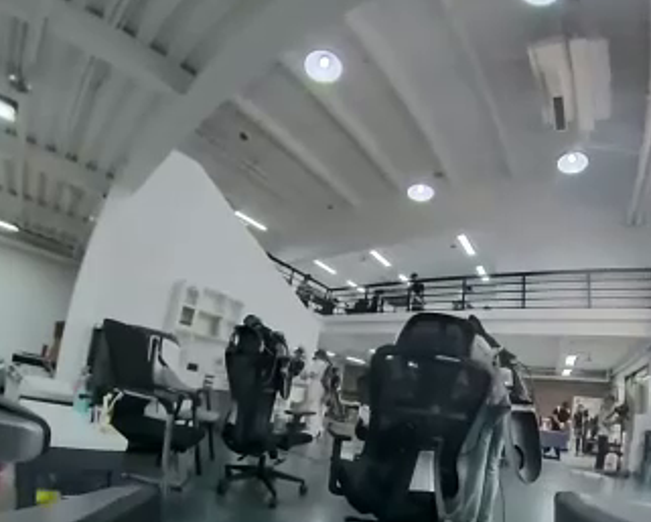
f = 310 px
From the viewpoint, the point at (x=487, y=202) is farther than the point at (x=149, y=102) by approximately four hundred sixty centimetres.
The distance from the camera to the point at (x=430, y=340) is one hundred twelve centimetres.
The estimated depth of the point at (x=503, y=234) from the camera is six hundred fifty centimetres.
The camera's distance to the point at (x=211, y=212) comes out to four hundred eighty centimetres.
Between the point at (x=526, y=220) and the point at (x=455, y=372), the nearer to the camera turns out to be the point at (x=455, y=372).
